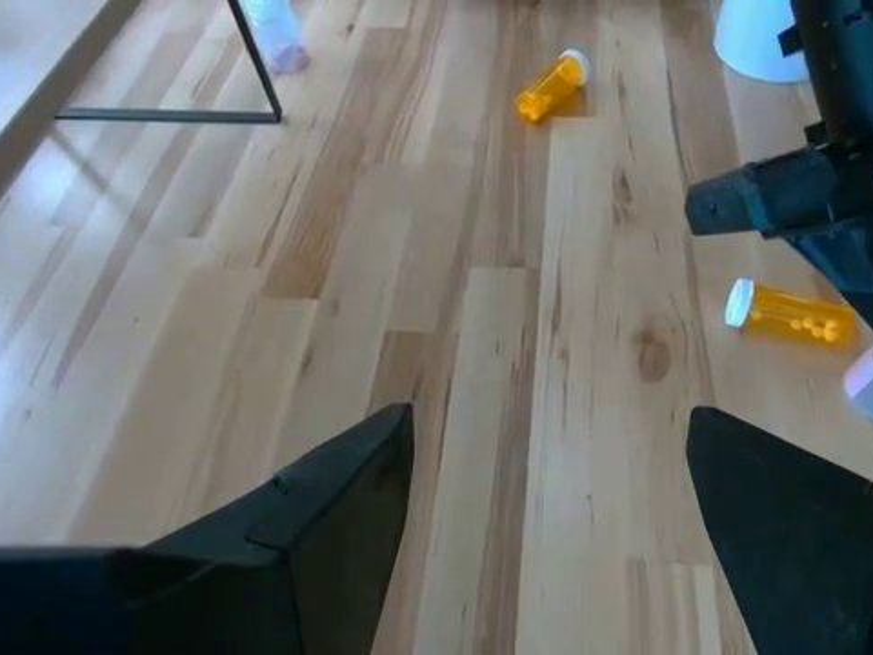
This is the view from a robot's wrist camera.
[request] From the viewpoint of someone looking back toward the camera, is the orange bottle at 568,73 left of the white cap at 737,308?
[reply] no
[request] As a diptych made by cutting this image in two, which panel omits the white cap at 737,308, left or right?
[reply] left
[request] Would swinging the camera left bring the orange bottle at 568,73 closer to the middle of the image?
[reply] no
